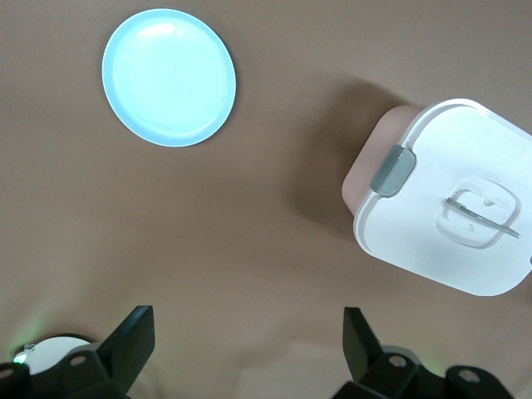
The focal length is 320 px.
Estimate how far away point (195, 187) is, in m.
0.54
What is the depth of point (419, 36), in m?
0.49
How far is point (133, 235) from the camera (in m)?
0.57
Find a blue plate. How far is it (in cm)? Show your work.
Pixel: (169, 70)
Opposite edges: (102, 78), (234, 78)
Apparent size = 234 - 102 = 132 px
True size ≈ 18.4 cm
Depth = focal length × true size / apparent size = 320 × 18.4 / 132 = 44.6 cm
